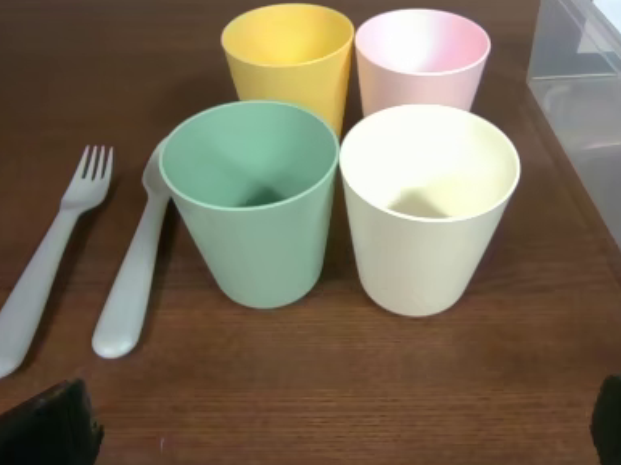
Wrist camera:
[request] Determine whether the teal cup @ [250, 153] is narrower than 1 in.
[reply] no
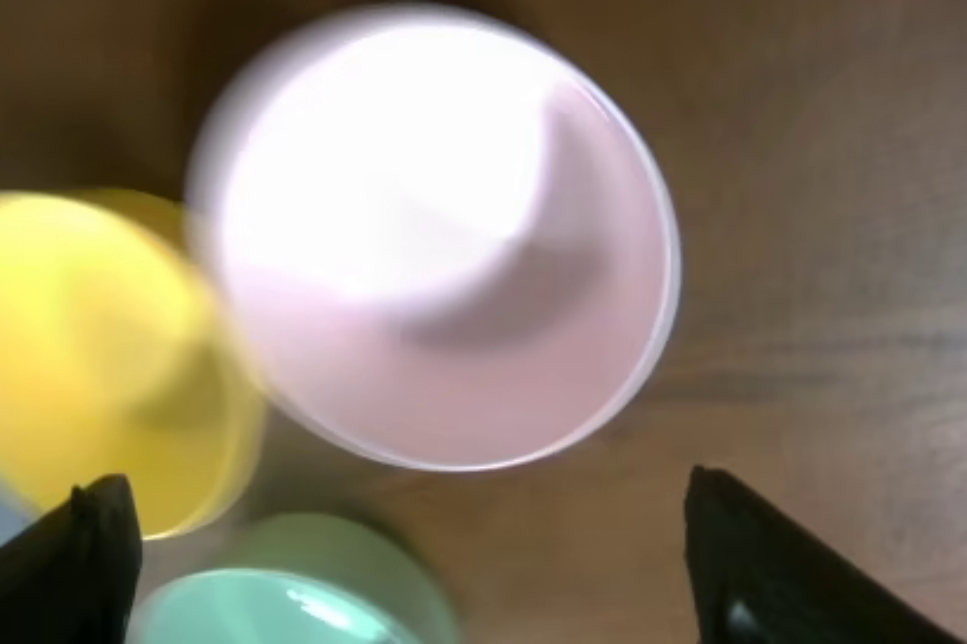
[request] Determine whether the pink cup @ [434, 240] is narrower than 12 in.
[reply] yes
